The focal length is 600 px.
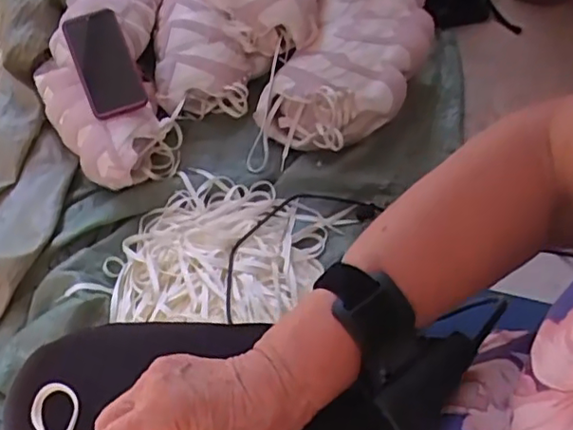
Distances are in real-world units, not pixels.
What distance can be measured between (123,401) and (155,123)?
0.620 m

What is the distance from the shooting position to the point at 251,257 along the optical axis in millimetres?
821

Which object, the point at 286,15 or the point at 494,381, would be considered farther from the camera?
the point at 286,15

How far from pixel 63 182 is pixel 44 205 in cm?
5.3

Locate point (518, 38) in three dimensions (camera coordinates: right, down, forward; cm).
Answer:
(42.3, -32.6, 115.7)

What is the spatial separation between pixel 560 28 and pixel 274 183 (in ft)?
2.173

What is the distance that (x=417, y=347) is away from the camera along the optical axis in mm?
336

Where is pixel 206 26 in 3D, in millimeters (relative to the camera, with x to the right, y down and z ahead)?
(-131, -307, 957)

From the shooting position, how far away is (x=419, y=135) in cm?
98.8

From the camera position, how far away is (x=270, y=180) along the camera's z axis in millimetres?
922

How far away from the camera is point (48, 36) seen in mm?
928

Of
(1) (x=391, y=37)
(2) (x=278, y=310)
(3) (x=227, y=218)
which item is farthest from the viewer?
(1) (x=391, y=37)

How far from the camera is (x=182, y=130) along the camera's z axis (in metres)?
0.953

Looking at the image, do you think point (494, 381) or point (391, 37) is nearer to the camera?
point (494, 381)

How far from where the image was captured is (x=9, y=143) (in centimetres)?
87.1

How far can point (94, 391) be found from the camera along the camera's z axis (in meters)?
0.463

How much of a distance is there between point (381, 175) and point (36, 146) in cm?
53.8

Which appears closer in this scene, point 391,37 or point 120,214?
point 120,214

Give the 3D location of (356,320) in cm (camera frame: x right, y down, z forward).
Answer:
(3.6, 5.6, 32.3)

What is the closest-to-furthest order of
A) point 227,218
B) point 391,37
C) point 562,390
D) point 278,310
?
point 562,390 → point 278,310 → point 227,218 → point 391,37

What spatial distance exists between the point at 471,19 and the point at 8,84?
0.864 metres

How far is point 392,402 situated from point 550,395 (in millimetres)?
87

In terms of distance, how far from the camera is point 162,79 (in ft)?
3.059
